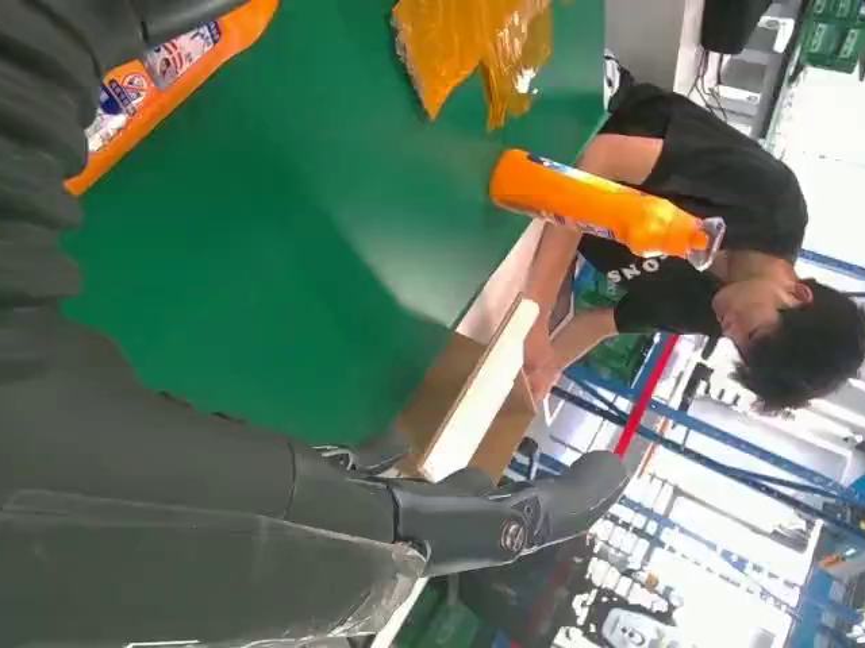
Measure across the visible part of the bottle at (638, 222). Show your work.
True size ≈ 28.1 cm
Edges: (494, 173), (717, 250)
Size in the image = √((717 − 494)² + (250 − 173)²) = 236 px
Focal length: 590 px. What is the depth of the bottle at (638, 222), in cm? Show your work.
Distance = focal length × true size ÷ size in the image = 590 × 28.1 ÷ 236 = 70.2 cm
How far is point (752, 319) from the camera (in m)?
1.021
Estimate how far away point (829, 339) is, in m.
0.946
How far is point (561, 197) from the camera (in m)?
0.695
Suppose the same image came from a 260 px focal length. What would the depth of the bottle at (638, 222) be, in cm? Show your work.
Distance = focal length × true size ÷ size in the image = 260 × 28.1 ÷ 236 = 31.0 cm
